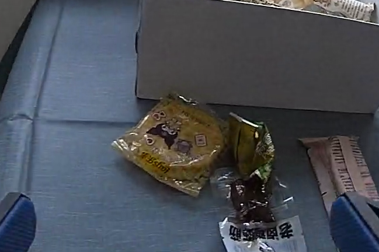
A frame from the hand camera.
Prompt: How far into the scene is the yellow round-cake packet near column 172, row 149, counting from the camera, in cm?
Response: 30 cm

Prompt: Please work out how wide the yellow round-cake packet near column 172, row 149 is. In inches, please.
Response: 3 in

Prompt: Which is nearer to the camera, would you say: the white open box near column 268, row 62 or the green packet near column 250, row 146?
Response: the green packet

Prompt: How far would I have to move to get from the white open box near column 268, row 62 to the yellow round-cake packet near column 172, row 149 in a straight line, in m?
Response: 0.12 m

